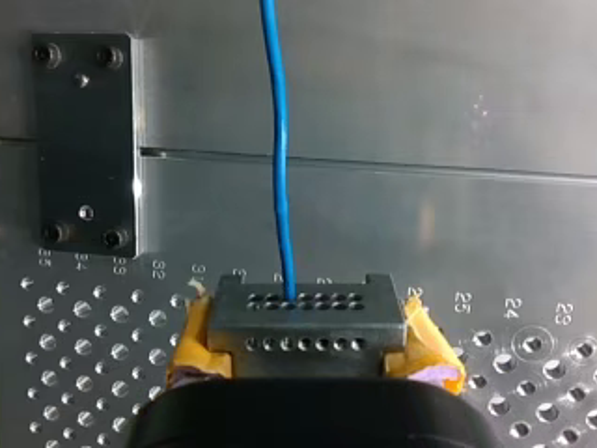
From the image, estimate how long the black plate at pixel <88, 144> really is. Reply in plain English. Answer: The actual length of the black plate at pixel <88, 144> is close to 0.098 m.
